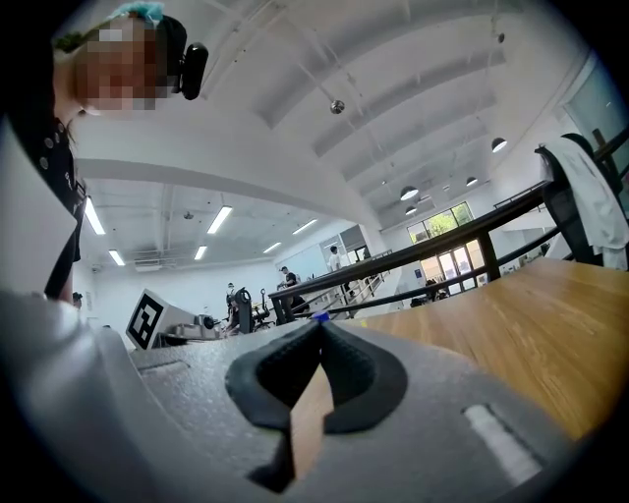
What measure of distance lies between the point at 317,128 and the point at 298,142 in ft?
1.78

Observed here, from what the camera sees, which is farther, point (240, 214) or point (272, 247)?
point (272, 247)

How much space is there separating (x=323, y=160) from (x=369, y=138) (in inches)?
51.74

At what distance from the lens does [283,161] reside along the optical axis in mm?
2188

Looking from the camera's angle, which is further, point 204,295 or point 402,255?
point 204,295

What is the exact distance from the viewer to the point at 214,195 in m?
3.21

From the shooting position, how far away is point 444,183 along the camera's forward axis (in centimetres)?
475.5

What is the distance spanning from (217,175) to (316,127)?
8.326ft

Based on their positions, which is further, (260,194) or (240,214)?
(240,214)

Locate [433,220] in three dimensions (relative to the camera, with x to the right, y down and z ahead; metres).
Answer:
(5.057, -1.208, 5.382)

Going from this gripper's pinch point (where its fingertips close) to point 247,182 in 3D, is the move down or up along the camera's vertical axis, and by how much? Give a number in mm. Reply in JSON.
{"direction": "up", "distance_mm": 804}

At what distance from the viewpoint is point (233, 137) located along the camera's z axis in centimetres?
149.6

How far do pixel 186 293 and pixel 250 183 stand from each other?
551.7 centimetres

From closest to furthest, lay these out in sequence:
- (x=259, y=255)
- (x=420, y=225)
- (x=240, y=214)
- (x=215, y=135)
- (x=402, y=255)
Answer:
(x=402, y=255), (x=215, y=135), (x=240, y=214), (x=420, y=225), (x=259, y=255)

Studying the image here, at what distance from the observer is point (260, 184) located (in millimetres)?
1670

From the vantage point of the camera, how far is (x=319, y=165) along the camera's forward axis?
10.736 ft

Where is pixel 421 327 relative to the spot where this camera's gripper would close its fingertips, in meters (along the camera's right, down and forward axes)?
(0.363, 0.217, 0.303)

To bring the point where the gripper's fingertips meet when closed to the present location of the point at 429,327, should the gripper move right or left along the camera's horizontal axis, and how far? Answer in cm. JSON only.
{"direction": "right", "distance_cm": 37.8}

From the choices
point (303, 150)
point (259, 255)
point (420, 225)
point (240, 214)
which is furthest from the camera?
point (259, 255)

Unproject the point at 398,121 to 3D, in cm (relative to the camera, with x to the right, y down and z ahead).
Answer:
(199.6, -310.6, 268.1)

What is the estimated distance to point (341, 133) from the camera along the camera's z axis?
9.538 ft

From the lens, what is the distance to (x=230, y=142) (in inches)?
56.86

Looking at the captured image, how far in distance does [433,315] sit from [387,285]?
13.482 feet

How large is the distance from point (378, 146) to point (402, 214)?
11.239ft

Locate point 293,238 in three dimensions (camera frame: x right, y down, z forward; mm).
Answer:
(-999, -443, 6314)

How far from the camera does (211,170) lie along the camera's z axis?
3.909ft

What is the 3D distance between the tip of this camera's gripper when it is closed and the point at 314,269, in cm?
573.8
